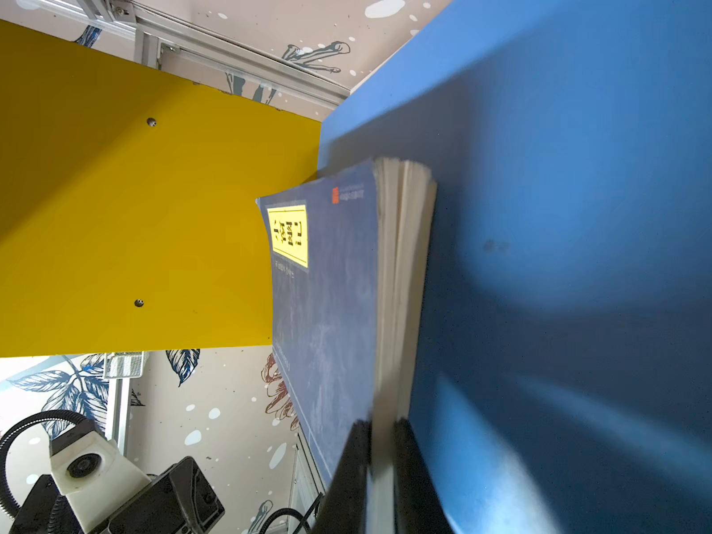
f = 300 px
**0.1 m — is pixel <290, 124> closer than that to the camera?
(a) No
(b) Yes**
(a)

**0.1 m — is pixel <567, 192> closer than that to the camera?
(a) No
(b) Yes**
(b)

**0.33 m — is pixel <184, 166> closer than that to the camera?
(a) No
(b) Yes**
(b)

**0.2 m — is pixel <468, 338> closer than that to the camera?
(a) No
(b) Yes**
(b)

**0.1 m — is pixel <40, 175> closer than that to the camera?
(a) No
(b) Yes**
(a)

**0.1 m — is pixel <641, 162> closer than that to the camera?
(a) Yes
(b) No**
(a)

